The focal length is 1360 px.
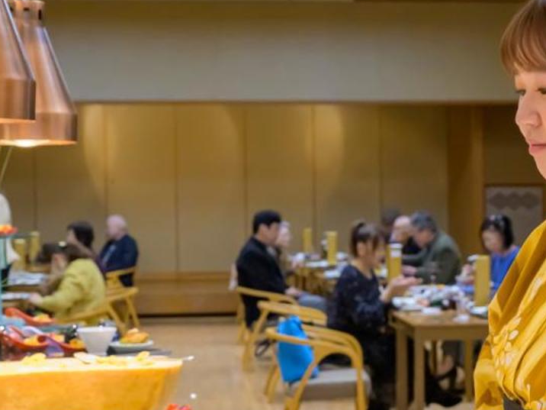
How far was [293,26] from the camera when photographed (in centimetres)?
1397

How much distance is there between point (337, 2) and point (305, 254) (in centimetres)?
287

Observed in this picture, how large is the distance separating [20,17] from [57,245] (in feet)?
38.4

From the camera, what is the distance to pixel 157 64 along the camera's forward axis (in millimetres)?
13950

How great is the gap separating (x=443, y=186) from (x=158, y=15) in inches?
196

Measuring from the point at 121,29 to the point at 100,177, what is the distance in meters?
3.72

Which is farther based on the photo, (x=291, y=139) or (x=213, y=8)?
(x=291, y=139)

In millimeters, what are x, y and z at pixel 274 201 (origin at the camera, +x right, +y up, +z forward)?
(30, 46, 17336)

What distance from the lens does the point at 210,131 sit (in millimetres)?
17425

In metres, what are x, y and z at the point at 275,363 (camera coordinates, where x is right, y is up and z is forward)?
(0.02, -1.28, 11.03)

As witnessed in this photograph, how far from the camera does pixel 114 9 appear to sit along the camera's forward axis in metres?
13.9

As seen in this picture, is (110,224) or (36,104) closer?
(36,104)

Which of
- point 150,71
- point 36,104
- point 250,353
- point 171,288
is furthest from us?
point 171,288

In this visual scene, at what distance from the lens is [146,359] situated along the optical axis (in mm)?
2857

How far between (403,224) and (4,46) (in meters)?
10.6

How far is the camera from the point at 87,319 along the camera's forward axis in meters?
9.71

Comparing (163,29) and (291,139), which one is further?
(291,139)

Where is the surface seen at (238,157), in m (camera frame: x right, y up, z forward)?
(-0.43, 0.59, 17.40)

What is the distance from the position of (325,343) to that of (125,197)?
10248mm

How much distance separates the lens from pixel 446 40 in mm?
13957

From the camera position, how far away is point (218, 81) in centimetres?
1396

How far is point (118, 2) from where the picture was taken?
13913 millimetres

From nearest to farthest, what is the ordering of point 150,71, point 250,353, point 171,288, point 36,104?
point 36,104, point 250,353, point 150,71, point 171,288
